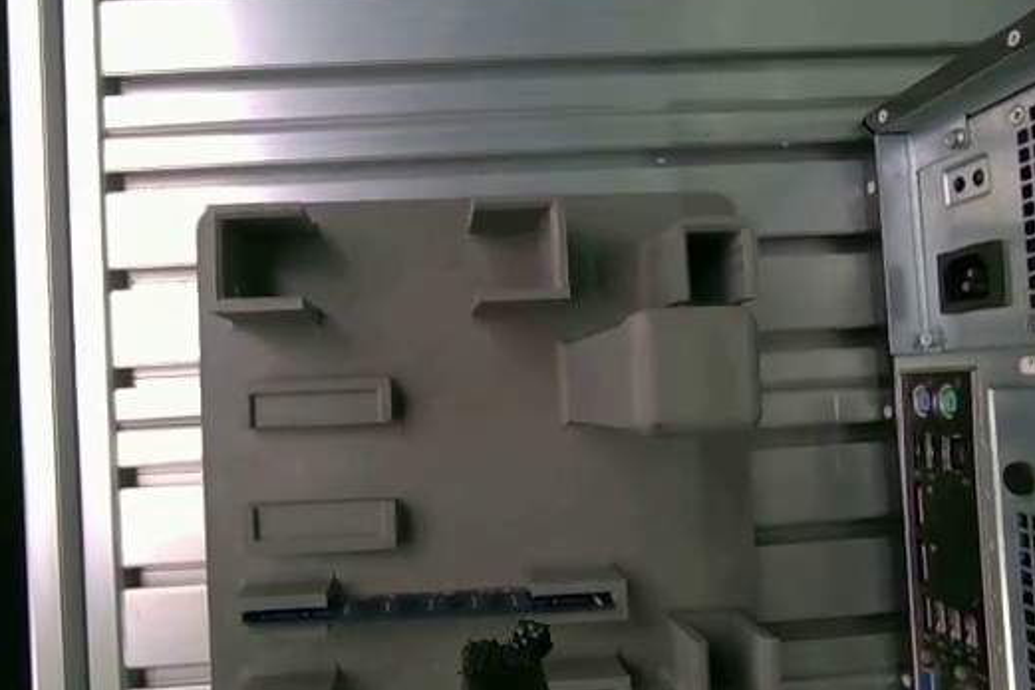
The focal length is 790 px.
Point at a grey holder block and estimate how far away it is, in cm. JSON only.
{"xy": [674, 370], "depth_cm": 17.6}
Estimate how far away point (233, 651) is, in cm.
30.5
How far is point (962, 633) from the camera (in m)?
0.28
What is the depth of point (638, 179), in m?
0.33
